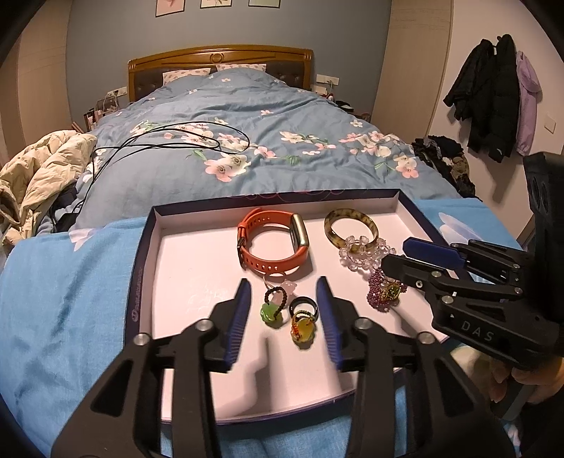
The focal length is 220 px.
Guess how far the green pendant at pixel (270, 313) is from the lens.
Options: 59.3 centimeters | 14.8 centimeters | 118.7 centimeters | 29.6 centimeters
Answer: 14.8 centimeters
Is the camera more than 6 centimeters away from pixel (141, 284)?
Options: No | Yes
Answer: Yes
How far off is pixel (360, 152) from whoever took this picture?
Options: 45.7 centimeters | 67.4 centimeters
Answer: 67.4 centimeters
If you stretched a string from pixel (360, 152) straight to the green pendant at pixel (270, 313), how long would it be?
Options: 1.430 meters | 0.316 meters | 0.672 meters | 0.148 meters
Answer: 0.672 meters
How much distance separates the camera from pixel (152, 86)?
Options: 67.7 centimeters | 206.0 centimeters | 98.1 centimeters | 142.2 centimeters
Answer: 142.2 centimeters
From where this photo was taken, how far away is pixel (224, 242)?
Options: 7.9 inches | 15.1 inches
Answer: 7.9 inches
